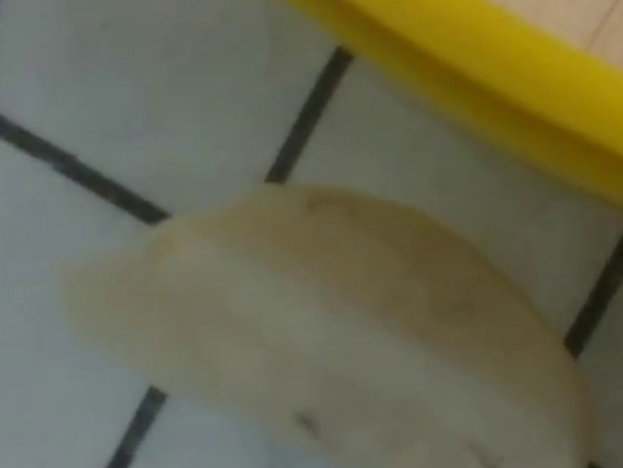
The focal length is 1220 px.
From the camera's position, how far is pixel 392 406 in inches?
5.47

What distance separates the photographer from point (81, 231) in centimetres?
14.7

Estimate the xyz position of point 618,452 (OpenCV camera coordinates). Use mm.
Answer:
(34, 25, 136)

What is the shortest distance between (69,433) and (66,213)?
0.085ft

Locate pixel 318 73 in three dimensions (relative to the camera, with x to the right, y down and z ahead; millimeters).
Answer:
(1, -19, 141)

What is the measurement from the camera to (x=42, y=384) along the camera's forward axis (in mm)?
149

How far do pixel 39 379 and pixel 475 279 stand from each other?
2.09 inches

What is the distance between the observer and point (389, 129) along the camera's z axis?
13.9 cm

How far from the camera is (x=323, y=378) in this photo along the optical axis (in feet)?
0.460

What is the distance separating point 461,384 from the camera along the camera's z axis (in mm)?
137

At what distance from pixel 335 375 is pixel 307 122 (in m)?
0.029

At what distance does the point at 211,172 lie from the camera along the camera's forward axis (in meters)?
0.144

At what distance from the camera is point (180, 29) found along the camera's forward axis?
5.69 inches

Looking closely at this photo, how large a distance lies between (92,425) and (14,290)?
0.061 feet

